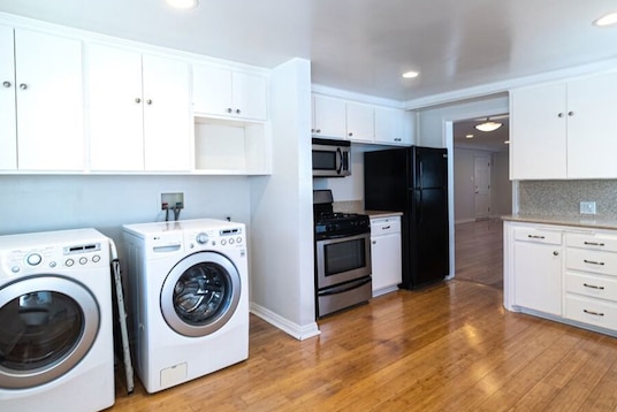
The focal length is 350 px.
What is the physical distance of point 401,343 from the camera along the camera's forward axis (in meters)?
2.85

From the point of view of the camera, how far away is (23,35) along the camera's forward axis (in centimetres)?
207

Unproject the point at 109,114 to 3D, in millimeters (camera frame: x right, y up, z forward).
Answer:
(-1362, 630, 2379)

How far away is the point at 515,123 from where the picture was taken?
137 inches

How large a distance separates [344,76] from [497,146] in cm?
846

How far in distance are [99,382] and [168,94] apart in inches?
75.6

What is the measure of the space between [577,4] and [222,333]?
2999 mm

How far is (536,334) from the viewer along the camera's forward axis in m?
2.97

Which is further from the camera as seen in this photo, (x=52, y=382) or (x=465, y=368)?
(x=465, y=368)

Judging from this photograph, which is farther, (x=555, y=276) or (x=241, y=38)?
(x=555, y=276)

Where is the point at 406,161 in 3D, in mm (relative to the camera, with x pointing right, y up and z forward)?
(1117, 512, 4032)

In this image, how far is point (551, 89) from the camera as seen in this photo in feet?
10.6

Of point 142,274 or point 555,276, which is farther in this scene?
point 555,276

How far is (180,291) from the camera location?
7.89 ft

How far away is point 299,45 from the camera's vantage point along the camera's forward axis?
256 cm

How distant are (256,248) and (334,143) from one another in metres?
1.37

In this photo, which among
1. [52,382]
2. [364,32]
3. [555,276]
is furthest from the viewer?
[555,276]

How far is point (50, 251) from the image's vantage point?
1.86m

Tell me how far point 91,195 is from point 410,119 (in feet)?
12.5

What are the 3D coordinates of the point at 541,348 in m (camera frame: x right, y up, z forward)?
(1.75, -1.06, 2.74)

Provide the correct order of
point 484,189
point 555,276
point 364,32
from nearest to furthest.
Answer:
point 364,32, point 555,276, point 484,189

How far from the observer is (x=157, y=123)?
8.41 feet

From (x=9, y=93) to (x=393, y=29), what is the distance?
241 cm
